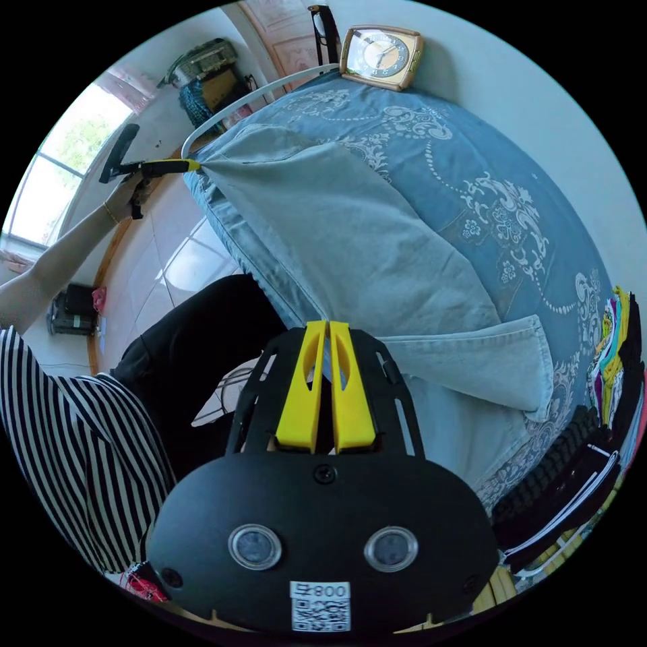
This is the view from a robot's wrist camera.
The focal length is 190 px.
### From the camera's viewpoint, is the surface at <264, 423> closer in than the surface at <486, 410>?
yes

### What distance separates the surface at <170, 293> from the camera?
1406 millimeters

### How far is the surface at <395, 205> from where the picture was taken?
319 millimeters

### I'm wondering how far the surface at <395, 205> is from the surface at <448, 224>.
122 millimeters

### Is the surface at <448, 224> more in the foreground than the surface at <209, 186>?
yes

